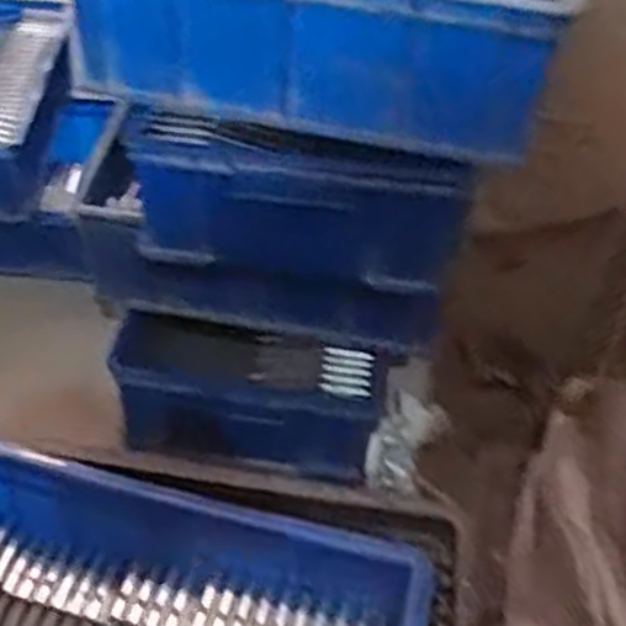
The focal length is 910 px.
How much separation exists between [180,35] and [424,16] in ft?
0.665

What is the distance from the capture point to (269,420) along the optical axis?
986mm

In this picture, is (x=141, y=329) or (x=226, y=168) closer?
(x=226, y=168)

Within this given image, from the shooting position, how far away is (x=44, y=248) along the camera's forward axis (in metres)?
1.160

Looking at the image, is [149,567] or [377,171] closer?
[149,567]

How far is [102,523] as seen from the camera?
635mm

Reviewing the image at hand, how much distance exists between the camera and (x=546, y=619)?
83.5 centimetres

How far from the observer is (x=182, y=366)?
41.95 inches

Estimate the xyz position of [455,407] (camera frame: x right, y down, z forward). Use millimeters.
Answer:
(166, 111, 1111)

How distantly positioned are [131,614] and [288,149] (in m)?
0.390

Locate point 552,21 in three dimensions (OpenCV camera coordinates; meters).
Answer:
(0.164, -0.201, 0.650)

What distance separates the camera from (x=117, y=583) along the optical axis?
0.627 m

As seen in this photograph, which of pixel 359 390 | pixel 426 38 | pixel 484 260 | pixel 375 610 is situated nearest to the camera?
pixel 375 610

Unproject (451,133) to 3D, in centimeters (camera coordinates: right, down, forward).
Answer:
(11.0, -14.4, 74.6)

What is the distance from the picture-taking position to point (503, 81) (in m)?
0.700

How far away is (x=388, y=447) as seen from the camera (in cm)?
105.2

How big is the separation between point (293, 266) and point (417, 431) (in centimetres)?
30.3

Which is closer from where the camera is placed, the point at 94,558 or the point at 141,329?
the point at 94,558

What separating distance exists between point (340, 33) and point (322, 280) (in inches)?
11.16

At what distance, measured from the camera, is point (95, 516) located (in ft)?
2.082

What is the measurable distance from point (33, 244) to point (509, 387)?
2.027 feet

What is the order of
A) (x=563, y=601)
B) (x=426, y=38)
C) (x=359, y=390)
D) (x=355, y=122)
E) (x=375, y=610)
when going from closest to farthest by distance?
(x=375, y=610) → (x=426, y=38) → (x=355, y=122) → (x=563, y=601) → (x=359, y=390)

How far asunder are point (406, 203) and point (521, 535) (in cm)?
33.9
